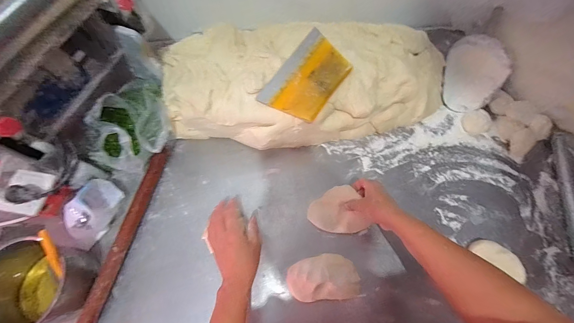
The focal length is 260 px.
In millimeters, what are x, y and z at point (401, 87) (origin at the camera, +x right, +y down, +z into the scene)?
(255, -164, 572)

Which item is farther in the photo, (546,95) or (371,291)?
(546,95)

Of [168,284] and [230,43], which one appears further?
[230,43]

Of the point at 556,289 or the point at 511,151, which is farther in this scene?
the point at 511,151

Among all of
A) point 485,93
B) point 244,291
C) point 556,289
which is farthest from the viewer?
point 485,93

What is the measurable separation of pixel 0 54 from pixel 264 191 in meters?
0.46

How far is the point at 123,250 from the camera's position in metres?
0.52

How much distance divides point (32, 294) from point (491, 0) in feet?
4.00

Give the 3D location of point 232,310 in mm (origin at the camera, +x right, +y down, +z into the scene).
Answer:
(-78, 212, 368)

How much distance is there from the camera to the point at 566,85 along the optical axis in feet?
1.96

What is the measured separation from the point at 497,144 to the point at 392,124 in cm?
25.8

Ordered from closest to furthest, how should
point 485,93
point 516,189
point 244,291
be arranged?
point 244,291, point 516,189, point 485,93

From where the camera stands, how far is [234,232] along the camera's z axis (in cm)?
42.7

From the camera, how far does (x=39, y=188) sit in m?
0.52

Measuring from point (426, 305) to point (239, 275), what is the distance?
36.6 cm

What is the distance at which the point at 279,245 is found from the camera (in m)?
0.54

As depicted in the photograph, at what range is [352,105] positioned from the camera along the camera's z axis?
1.839ft

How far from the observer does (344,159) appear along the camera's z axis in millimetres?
616

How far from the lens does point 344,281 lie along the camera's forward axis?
1.626 ft

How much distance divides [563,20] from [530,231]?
1.665 feet

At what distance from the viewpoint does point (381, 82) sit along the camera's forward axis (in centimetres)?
56.8

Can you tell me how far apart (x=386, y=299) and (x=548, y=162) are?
495mm

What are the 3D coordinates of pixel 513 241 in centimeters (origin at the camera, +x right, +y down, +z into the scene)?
(47.2, 16.6, 53.6)
